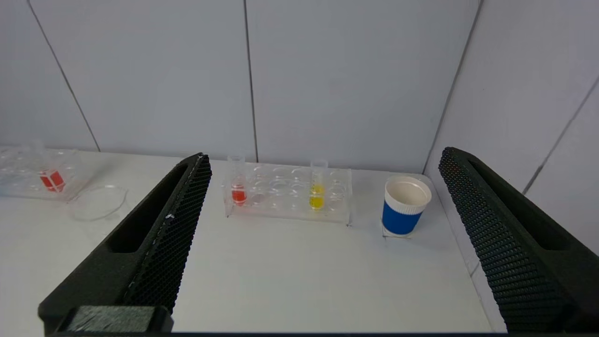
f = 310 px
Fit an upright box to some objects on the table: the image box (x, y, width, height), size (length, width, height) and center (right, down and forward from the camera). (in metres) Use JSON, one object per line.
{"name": "blue and white cup", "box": [381, 176, 50, 61], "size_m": [0.072, 0.071, 0.089], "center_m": [0.182, 0.075, 0.542]}

